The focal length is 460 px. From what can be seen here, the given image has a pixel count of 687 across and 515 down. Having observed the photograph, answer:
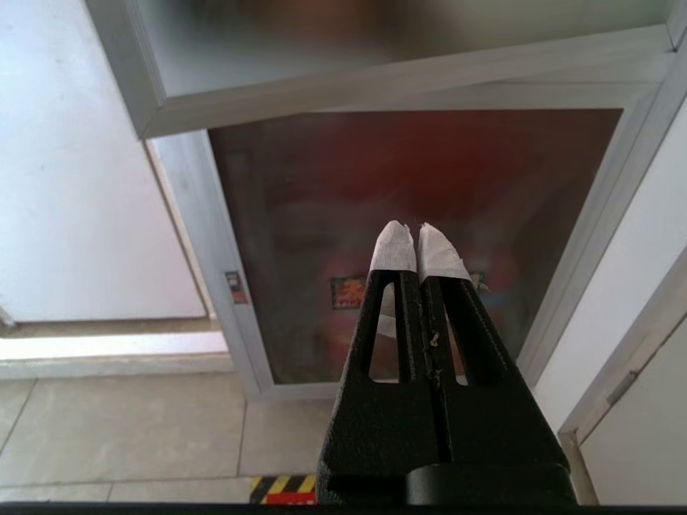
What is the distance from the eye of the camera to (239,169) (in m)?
0.661

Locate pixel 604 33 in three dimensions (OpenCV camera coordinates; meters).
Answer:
(0.290, -0.249, 0.491)

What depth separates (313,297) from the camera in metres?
0.866

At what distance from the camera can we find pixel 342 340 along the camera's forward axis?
0.974m

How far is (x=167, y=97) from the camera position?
403 mm

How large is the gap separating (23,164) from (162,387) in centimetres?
70.4

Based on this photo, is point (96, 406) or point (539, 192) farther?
point (96, 406)

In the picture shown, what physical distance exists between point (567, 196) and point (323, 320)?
0.497m

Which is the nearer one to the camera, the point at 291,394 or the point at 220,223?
the point at 220,223

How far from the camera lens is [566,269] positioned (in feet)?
2.655

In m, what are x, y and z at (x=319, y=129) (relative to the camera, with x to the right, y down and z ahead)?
(-0.031, -0.170, 0.615)

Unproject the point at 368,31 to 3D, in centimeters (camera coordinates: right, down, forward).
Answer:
(2.3, -20.2, 41.2)

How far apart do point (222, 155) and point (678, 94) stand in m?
0.605

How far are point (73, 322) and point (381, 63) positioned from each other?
117.0cm

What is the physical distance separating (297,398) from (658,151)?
35.46 inches

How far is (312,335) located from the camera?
94.8 centimetres

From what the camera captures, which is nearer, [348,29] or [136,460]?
[348,29]

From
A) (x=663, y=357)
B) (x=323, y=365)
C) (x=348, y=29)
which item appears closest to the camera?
(x=348, y=29)

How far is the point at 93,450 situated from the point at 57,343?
29.7 cm

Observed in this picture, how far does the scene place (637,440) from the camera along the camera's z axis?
747 mm

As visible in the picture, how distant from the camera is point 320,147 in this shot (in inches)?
25.01

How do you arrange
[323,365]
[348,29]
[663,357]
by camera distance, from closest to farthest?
[348,29] < [663,357] < [323,365]

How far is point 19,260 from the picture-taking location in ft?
3.610
